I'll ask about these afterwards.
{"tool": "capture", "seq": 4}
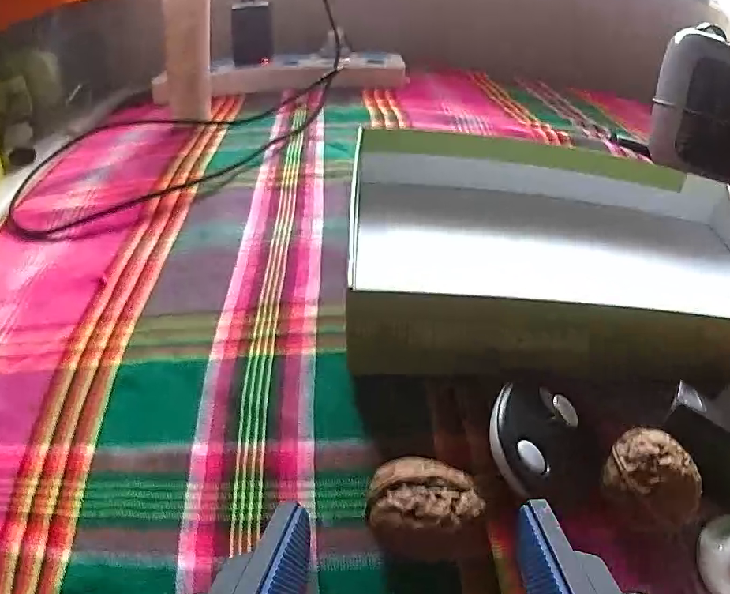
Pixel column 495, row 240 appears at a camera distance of 228 mm.
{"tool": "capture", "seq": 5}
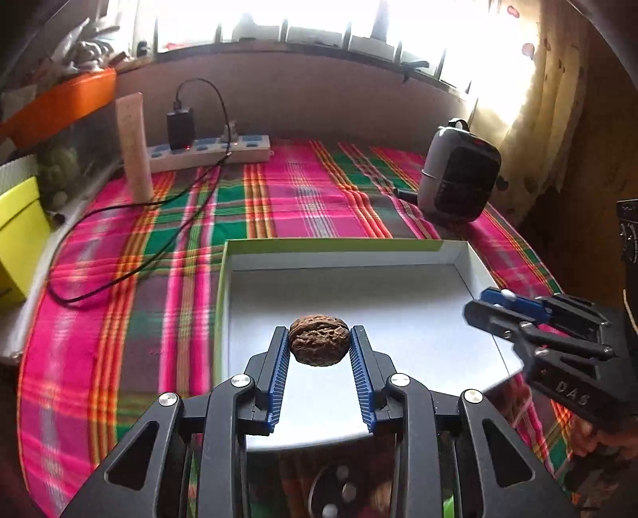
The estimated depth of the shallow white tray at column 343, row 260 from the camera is 216 mm.
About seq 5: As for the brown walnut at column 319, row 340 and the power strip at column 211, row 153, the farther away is the power strip.
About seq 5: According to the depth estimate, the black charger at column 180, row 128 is 300 mm from the camera.
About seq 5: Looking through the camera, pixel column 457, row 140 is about 237 mm away.
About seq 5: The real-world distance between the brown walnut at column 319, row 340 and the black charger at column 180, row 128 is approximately 391 mm.
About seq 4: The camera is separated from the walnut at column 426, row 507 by 105 mm.
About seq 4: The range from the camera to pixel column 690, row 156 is 325 mm.
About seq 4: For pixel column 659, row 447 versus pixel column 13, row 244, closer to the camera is pixel column 659, row 447.
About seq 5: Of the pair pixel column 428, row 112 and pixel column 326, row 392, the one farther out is pixel column 428, row 112.
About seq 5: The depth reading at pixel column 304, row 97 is 434 mm.
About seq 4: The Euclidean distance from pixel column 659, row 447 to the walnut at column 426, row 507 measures 67 mm.
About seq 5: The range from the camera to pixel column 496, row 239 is 326 mm.
